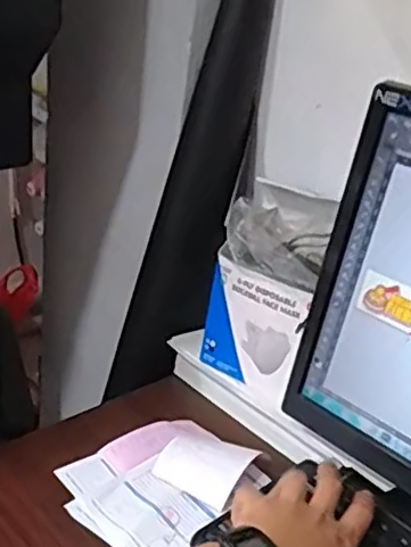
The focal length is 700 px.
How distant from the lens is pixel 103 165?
0.986 meters

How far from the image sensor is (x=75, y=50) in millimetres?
864

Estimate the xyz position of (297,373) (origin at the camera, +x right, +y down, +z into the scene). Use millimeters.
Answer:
(78, 87, 604)

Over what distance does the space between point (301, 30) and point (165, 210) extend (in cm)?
20.9

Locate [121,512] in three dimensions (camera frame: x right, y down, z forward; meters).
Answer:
(-0.072, 0.207, 0.579)

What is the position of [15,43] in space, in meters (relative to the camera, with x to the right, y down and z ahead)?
(-0.172, -0.202, 0.657)

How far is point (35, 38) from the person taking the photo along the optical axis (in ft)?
2.169

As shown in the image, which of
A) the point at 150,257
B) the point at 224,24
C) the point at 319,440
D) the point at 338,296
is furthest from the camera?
the point at 150,257

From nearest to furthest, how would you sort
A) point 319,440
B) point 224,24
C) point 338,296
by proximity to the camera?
point 338,296 → point 319,440 → point 224,24

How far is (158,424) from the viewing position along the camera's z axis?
0.671 metres

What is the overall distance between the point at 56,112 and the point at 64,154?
66 mm

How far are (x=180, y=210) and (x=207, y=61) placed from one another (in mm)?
144

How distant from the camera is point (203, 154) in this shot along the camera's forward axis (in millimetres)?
746

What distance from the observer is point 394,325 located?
53.9 centimetres

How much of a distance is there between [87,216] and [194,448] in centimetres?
50.0

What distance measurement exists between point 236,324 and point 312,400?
12.4 cm

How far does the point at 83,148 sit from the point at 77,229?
130mm

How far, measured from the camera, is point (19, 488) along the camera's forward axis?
0.585 metres

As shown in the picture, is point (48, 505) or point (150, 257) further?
point (150, 257)

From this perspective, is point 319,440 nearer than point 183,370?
Yes

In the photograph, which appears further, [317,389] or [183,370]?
[183,370]

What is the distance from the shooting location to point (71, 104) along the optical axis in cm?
92.7

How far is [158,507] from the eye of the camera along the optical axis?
588 millimetres
